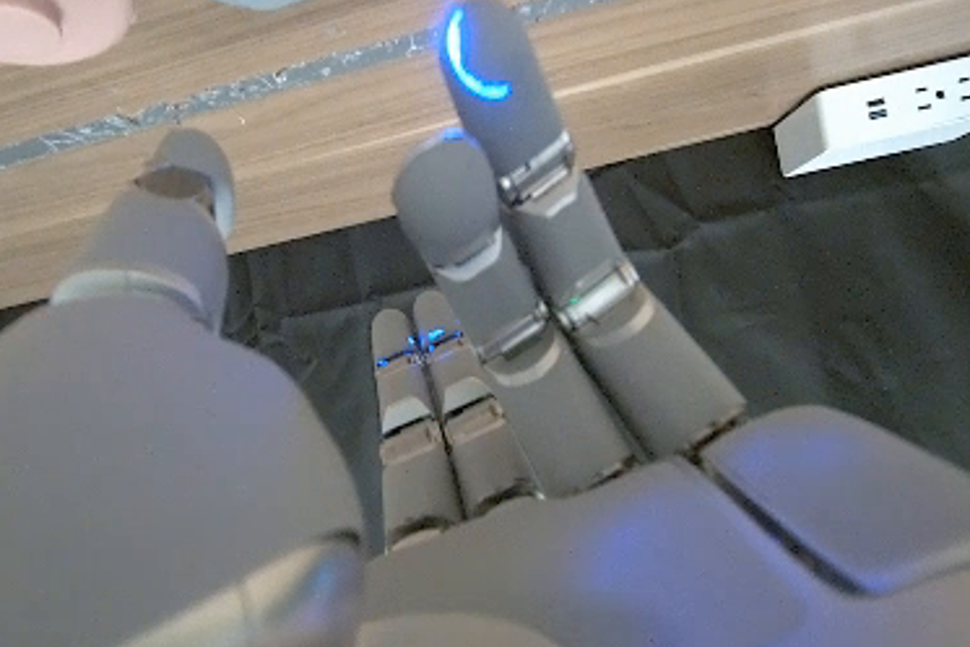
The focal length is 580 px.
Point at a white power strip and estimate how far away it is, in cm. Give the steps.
Pixel: (916, 107)
Endpoints: (887, 77), (904, 150)
Apparent span = sqrt((904 - 887)**2 + (150 - 77)**2) = 75 px
Physical span ~ 5.5 cm
Depth = focal length * physical span / apparent span = 580 * 5.5 / 75 = 42.5 cm
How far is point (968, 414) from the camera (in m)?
0.489
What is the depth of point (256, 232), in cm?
50.7
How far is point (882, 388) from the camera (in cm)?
49.9
